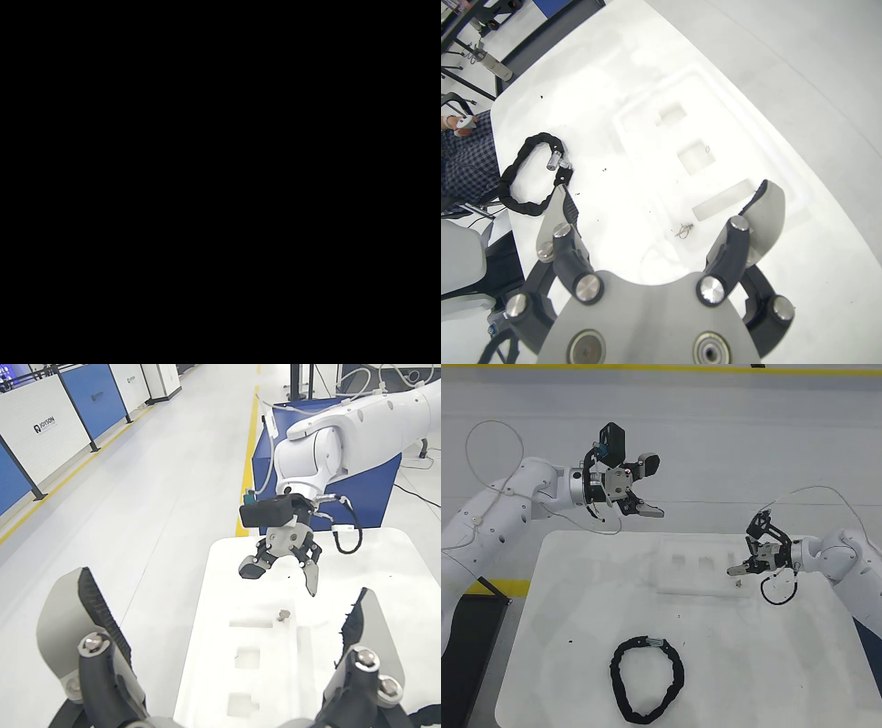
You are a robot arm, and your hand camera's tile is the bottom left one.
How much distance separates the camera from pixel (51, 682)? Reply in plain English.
It's 1.18 m away.
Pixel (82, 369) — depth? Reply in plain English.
I'd say 3.92 m.
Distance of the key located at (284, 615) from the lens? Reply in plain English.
0.52 m.
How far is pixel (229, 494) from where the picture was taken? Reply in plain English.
Around 2.29 m.
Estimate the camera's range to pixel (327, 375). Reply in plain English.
It's roughly 4.18 m from the lens.
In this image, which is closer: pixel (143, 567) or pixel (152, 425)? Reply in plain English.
Pixel (143, 567) is nearer the lens.
